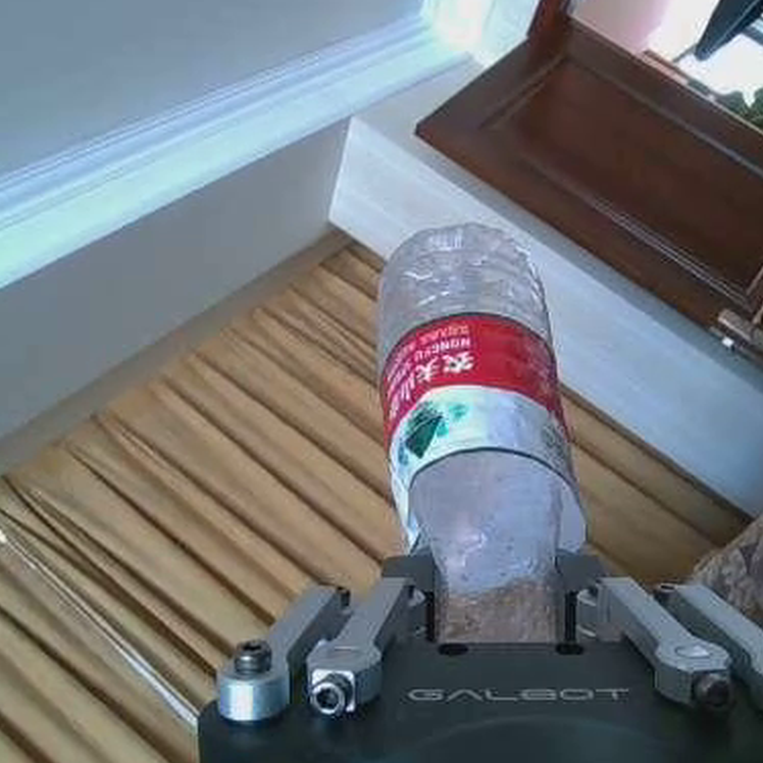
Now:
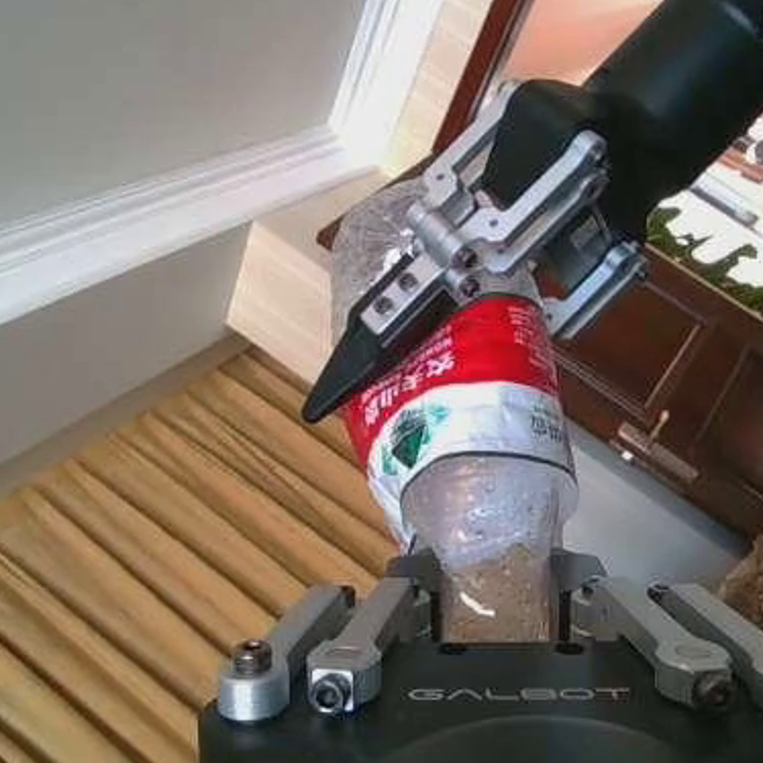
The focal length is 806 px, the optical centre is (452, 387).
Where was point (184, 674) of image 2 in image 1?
[302, 546]
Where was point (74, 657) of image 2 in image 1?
[206, 530]
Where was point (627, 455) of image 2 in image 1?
[727, 342]
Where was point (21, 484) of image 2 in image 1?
[149, 375]
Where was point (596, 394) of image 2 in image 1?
[696, 281]
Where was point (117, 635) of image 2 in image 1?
[242, 511]
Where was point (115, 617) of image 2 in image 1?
[240, 495]
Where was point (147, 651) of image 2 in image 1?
[270, 526]
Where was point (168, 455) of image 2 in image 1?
[279, 349]
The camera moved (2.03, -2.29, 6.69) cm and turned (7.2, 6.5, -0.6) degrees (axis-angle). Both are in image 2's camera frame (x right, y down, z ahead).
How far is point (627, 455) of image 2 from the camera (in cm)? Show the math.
In image 1: (727, 342)
Lens distortion: small
With the camera's turn undone = (727, 342) rotated by (-7.2, -6.5, 0.6) degrees = (628, 446)
Shift in y = 446 - 455 = -9 px, too small to triangulate
Depth by eye ≈ 216.0 cm
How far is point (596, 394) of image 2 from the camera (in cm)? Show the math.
In image 1: (696, 281)
Lens distortion: small
With the camera's turn undone = (696, 281) rotated by (-7.2, -6.5, 0.6) degrees = (598, 386)
Shift in y = 386 - 394 = -8 px, too small to triangulate
Depth by eye ≈ 223.7 cm
